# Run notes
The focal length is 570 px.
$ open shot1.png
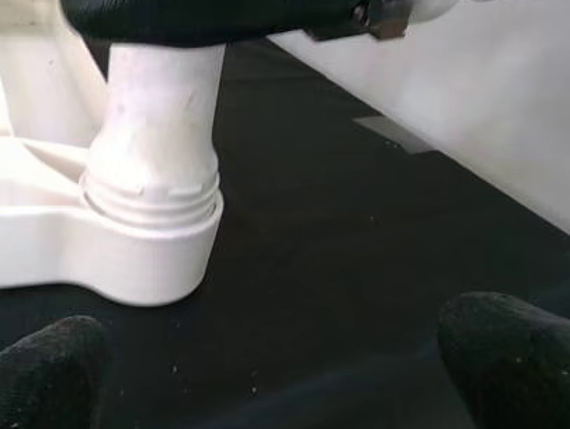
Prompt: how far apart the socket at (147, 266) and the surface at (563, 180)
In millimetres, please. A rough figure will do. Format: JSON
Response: {"estimate_mm": 323}

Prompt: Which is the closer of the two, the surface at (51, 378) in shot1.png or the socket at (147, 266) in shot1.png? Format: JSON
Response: {"estimate": "surface at (51, 378) in shot1.png"}

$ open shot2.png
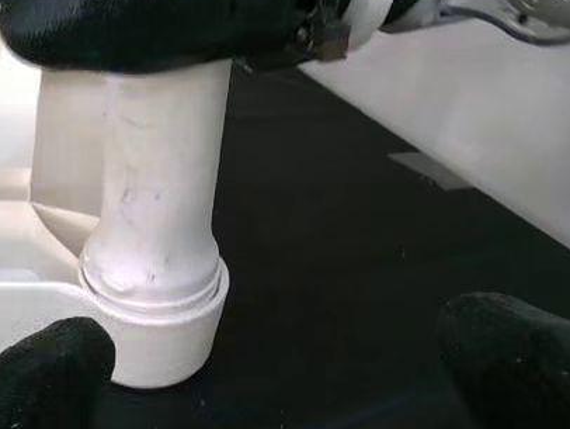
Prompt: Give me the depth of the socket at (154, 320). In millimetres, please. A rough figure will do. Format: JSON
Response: {"estimate_mm": 206}

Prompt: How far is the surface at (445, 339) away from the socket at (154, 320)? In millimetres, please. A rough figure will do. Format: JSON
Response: {"estimate_mm": 132}

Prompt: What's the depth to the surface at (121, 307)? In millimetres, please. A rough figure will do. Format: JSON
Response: {"estimate_mm": 206}

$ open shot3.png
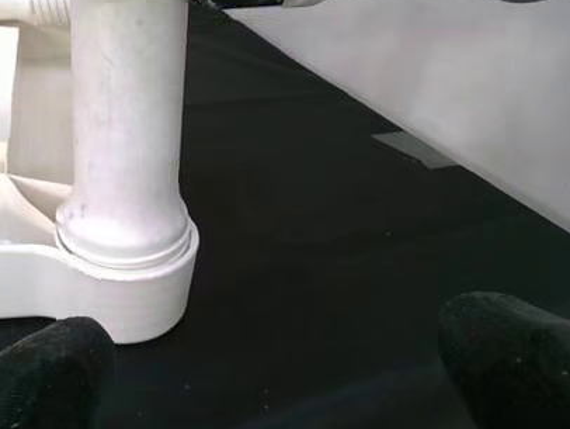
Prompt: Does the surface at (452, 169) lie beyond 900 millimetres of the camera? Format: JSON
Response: {"estimate": false}

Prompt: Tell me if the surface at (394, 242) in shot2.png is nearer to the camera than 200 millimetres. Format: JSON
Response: {"estimate": false}

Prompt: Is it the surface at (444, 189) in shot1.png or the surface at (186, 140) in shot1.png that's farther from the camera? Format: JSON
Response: {"estimate": "surface at (444, 189) in shot1.png"}

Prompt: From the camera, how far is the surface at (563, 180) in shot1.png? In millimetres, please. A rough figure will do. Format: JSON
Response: {"estimate_mm": 424}

